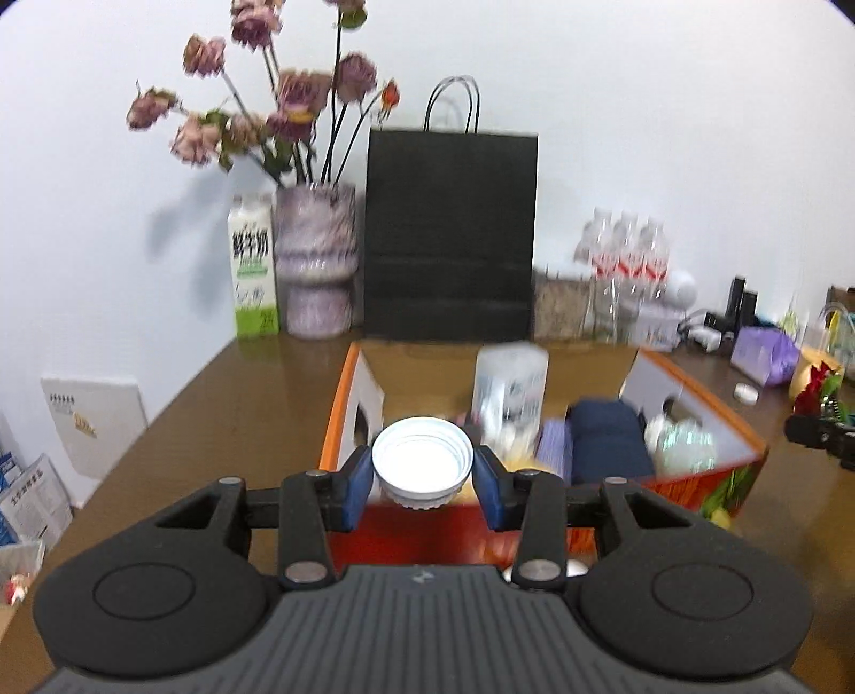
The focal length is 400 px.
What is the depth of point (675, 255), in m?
0.704
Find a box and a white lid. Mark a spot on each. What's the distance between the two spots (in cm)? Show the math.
Box: at (695, 481), depth ~ 21.2 cm
White lid: at (422, 462), depth ~ 14.1 cm
Offset in the image plane ~ 18.7 cm
Depth offset = 21.2 - 14.1 = 7.1 cm
Total distance = sqrt(offset in the image plane**2 + depth offset**2) = sqrt(18.7**2 + 7.1**2) = 20.0 cm
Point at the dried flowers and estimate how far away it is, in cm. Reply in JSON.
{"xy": [301, 96], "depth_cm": 40.3}
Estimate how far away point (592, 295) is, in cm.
62.7
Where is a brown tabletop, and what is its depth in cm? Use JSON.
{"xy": [257, 395], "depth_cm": 44.9}
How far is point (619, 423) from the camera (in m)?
0.333
